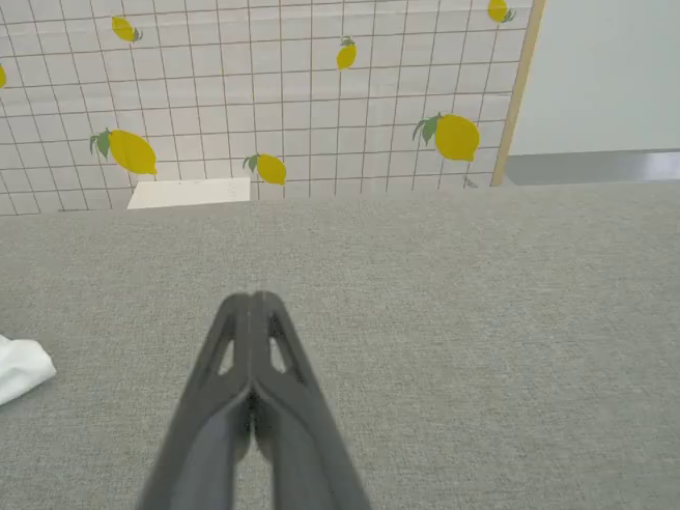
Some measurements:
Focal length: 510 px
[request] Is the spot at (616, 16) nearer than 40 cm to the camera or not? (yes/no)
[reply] no
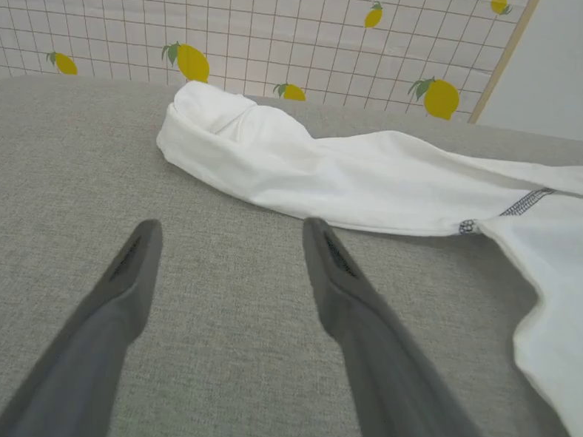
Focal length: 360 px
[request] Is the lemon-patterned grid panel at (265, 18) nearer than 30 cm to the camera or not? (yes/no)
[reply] no
